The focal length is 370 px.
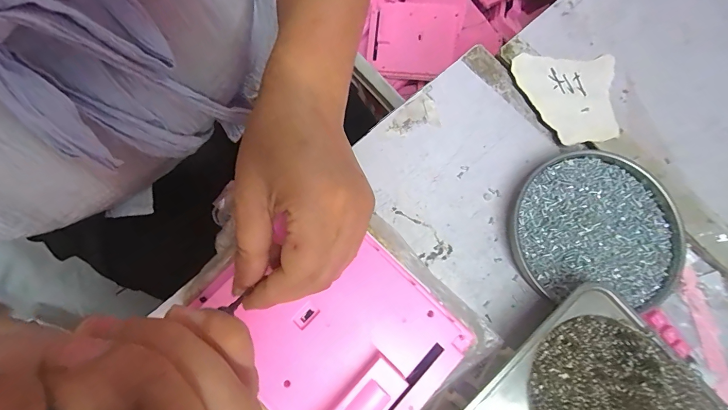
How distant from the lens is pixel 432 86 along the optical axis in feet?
1.142

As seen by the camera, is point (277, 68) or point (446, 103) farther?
point (446, 103)

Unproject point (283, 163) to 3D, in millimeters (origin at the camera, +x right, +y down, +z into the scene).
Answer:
(-39, -20, 180)

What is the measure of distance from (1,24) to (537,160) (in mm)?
361

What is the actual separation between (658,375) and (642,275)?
80 millimetres

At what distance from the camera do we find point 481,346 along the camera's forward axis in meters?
0.272

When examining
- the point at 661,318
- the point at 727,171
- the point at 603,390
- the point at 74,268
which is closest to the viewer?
the point at 603,390

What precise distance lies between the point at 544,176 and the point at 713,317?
0.597 ft

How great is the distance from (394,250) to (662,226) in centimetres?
23.2

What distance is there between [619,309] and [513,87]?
0.690 ft

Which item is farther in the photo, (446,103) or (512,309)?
(446,103)

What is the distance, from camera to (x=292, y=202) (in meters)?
0.175

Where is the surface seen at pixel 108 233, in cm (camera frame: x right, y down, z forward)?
(-23.8, 2.6, 34.5)

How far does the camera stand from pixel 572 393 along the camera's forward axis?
0.854 ft

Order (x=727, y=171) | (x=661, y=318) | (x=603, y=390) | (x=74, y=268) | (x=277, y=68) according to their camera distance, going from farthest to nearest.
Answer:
(x=74, y=268) → (x=727, y=171) → (x=661, y=318) → (x=603, y=390) → (x=277, y=68)

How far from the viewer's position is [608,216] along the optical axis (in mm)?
319

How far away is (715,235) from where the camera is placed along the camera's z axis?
315 mm

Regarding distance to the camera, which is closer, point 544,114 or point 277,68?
point 277,68

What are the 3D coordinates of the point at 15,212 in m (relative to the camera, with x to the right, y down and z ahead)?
(-0.207, 0.005, 0.220)

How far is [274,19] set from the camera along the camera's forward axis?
1.277 ft

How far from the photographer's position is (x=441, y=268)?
0.318 m

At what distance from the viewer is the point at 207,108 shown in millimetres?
257
